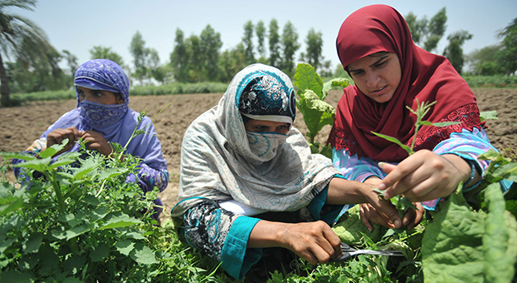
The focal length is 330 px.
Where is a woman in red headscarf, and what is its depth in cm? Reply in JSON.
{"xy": [390, 115], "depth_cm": 93.7}
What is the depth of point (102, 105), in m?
1.085
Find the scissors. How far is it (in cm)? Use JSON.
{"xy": [355, 252], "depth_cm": 67.3}
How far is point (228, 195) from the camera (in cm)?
85.6
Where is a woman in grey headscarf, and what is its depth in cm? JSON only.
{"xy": [259, 179], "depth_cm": 92.0}
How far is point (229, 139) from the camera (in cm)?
88.3
